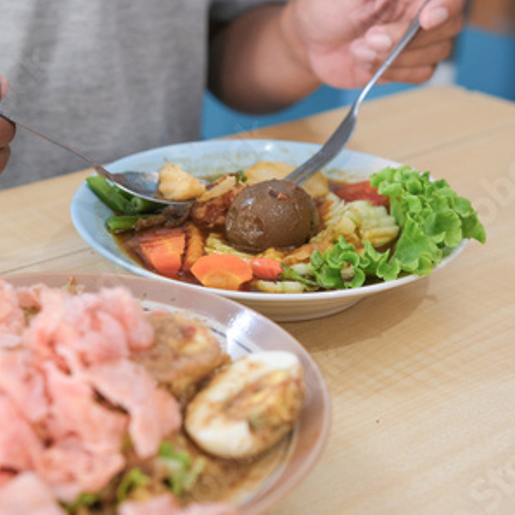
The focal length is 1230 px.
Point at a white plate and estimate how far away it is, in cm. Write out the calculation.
Pixel: (234, 161)
Edge pixels: (82, 185), (455, 254)
Apparent size = sqrt((455 - 82)^2 + (254 - 185)^2) = 379 px
Actual size ≈ 23.3 cm
Distance = focal length * actual size / apparent size = 1230 * 23.3 / 379 = 75.6 cm
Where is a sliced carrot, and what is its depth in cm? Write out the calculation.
Pixel: (222, 272)
Edge pixels: (192, 268), (251, 273)
Apparent size = sqrt((251 - 192)^2 + (273 - 268)^2) = 59 px
Actual size ≈ 3.0 cm
Distance = focal length * actual size / apparent size = 1230 * 3.0 / 59 = 62.5 cm
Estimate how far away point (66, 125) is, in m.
0.92
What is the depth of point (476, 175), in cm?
81.6
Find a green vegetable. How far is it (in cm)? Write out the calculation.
Pixel: (415, 239)
Edge pixels: (284, 279), (465, 199)
Apparent size = sqrt((465 - 284)^2 + (279 - 199)^2) = 198 px
Actual size ≈ 10.3 cm
Distance = focal length * actual size / apparent size = 1230 * 10.3 / 198 = 64.0 cm
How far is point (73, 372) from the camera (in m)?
0.47
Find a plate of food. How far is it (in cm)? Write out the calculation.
Pixel: (279, 223)
Edge pixels: (71, 213), (483, 234)
Apparent size = sqrt((483 - 71)^2 + (234 - 213)^2) = 413 px
Actual size ≈ 22.0 cm
Distance = focal length * actual size / apparent size = 1230 * 22.0 / 413 = 65.5 cm
